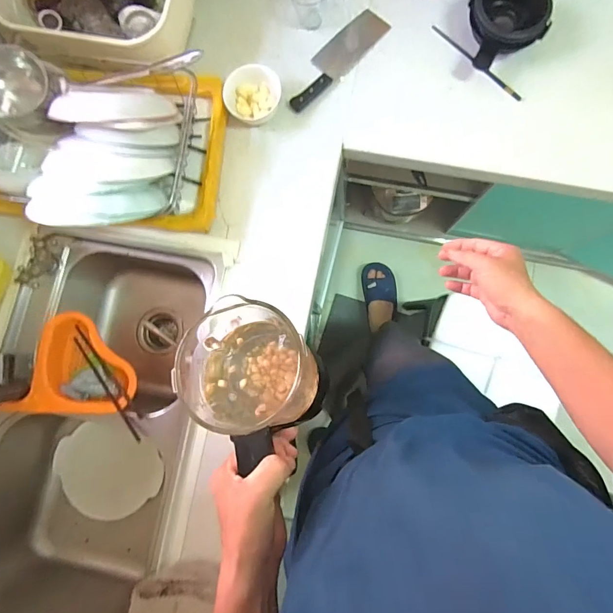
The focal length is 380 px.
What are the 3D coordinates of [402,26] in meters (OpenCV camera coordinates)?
(0.197, -0.574, 0.727)

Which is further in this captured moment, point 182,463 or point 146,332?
point 146,332

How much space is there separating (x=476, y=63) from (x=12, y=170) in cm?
87.3

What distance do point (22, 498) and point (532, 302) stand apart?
1015 mm

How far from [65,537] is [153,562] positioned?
13.94 inches

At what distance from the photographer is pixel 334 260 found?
54.53 inches

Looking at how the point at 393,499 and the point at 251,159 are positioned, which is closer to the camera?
the point at 393,499

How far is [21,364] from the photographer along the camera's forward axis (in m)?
0.75

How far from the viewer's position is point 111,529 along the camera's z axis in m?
0.89

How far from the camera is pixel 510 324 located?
17.88 inches

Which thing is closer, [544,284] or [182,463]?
[182,463]

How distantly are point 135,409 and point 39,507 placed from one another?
36.2 centimetres

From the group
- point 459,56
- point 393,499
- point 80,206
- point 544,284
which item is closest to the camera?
point 393,499

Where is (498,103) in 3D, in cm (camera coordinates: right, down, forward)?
(38.8, -41.1, 71.5)

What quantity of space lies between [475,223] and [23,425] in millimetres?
1462

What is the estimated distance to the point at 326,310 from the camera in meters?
1.40

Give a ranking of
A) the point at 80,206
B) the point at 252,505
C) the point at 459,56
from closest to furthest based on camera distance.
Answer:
the point at 252,505
the point at 80,206
the point at 459,56

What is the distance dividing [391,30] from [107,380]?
2.939 ft

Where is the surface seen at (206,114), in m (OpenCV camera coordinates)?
(-0.195, -0.381, 0.736)

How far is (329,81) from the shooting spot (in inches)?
28.41

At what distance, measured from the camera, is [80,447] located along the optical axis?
2.770 ft

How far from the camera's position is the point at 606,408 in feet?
1.23

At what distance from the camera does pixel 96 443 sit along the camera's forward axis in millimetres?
840
